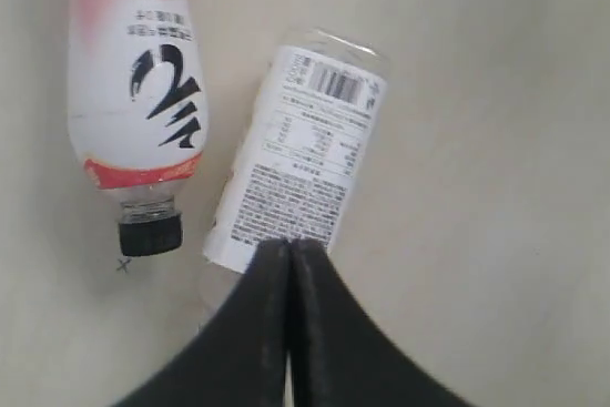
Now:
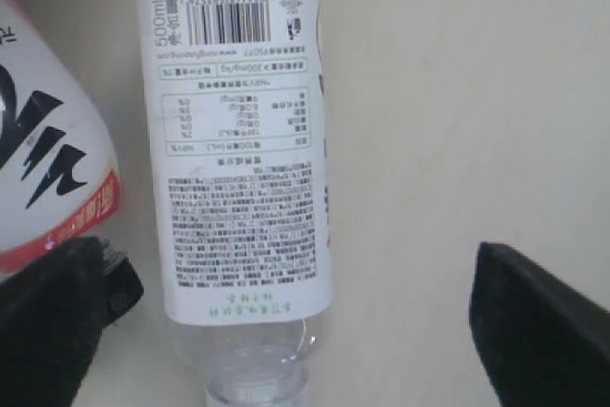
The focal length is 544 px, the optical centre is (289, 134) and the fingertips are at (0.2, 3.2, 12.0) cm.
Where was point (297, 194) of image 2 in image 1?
[331, 205]
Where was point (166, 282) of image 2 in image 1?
[221, 233]
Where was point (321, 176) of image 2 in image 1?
[347, 201]
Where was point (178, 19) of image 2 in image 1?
[306, 70]
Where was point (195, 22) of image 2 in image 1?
[316, 76]
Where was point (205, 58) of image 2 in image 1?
[313, 99]
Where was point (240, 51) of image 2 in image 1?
[335, 103]
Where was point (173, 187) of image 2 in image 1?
[256, 170]
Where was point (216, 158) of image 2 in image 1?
[293, 161]
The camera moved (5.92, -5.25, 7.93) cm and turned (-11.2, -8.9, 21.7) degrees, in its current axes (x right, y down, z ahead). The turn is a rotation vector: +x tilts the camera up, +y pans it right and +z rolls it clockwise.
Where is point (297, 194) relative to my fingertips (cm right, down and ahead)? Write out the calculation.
Same point in image 1: (331, 205)
Lens distortion: small
Corrected for the turn = (331, 205) rotated by (11.2, 8.9, -21.7) degrees = (420, 64)
Shift in y = 64 - 194 = -130 px
Pixels from centre = 64 - 134 = -70 px
Depth = (focal length * move down - pixels from centre * move ahead) / shift = (544 * (-5.25) - (-70) * 7.93) / (-130) = (-2856 - (-555.1)) / (-130) = -2300.9 / (-130) = 17.7 cm
Right of the camera = (x - centre x) * depth / focal length = (297 - 289) * 17.7 / 544 = 0.3 cm
Down from the camera = (y - centre y) * depth / focal length = (194 - 134) * 17.7 / 544 = 2.0 cm
From the fingertips = (right, down, depth) - fingertips = (0.3, 2.0, 17.7) - (0.2, 3.2, 12.0) = (0.1, -1.2, 5.7) cm
Between the fingers? no
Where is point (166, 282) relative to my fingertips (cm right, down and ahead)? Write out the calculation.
Same point in image 1: (221, 233)
Lens distortion: small
Corrected for the turn = (221, 233) rotated by (11.2, 8.9, -21.7) degrees = (325, 130)
Shift in x = 325 - 166 = 159 px
Pixels from centre = 325 - 289 = 36 px
Depth = (focal length * move right - pixels from centre * move ahead) / shift = (544 * 5.92 - 36 * 7.93) / 159 = (3220.48 - 285.48) / 159 = 2935 / 159 = 18.5 cm
Right of the camera = (x - centre x) * depth / focal length = (166 - 289) * 18.5 / 544 = -4.2 cm
Down from the camera = (y - centre y) * depth / focal length = (282 - 134) * 18.5 / 544 = 5.0 cm
From the fingertips = (right, down, depth) - fingertips = (-4.2, 5.0, 18.5) - (0.2, 3.2, 12.0) = (-4.4, 1.8, 6.5) cm
Between the fingers? no
